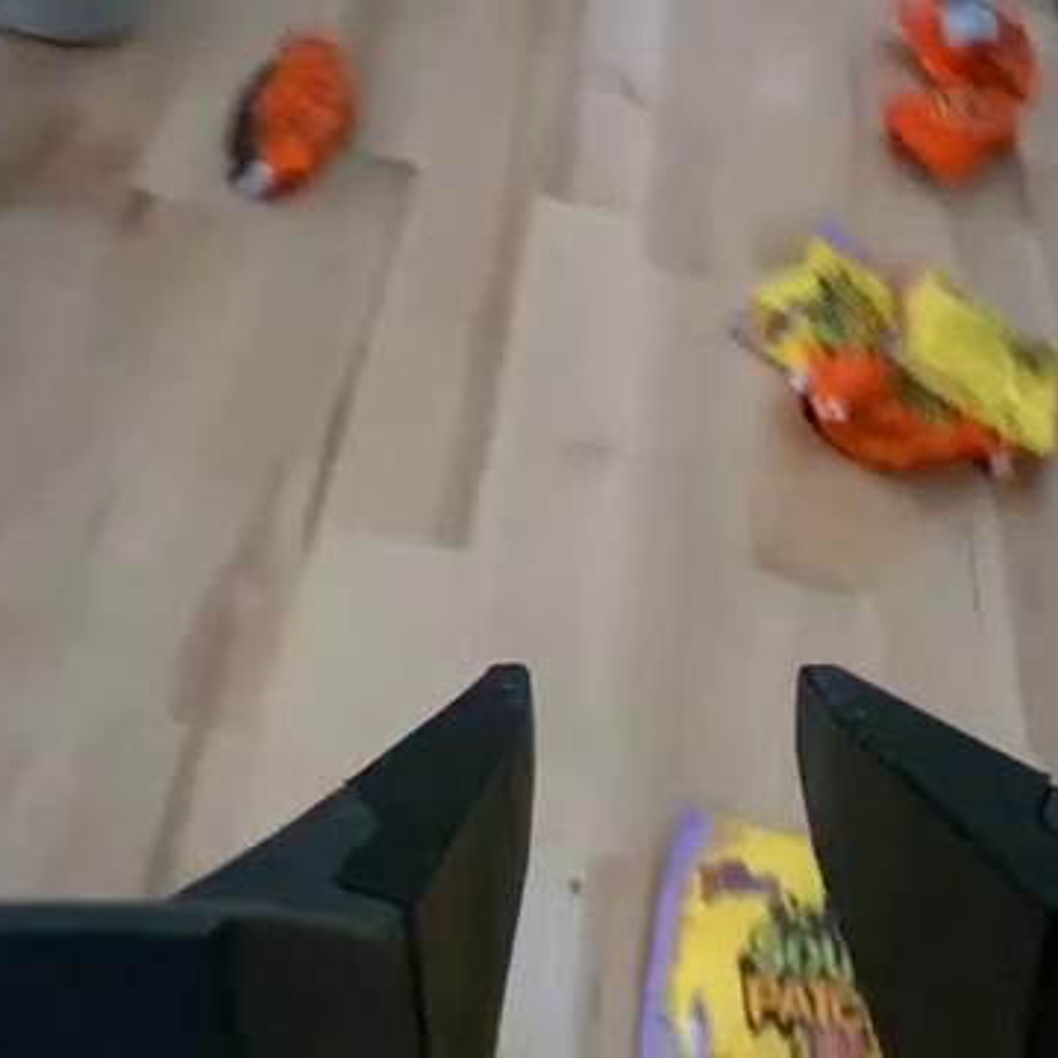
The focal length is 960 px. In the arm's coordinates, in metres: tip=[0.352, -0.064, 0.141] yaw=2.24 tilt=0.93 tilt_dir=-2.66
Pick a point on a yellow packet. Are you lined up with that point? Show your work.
Yellow packet: pixel (980, 365)
Where the gripper would land if it went straight down: (481, 929)
Error right in the picture: about 0.171 m
Error up in the picture: about 0.197 m
Picture right, in the arm's axes = (cos(yaw), sin(yaw)) = (cos(2.24), sin(2.24)) = (-0.620, 0.784)
Picture up, in the arm's axes = (-sin(yaw), cos(yaw)) = (-0.784, -0.620)
Move = error right * picture right + error up * picture up = 0.171 * (-0.620, 0.784) + 0.197 * (-0.784, -0.620) = (-0.260, 0.012) m
Goal = tip + move = (0.352, -0.064) + (-0.260, 0.012) = (0.092, -0.052) m
Distance to move = sqrt((-0.260)^2 + 0.012^2) = 0.260 m
Lined up (within 0.02 m)? 0.260 >= 0.02, so no
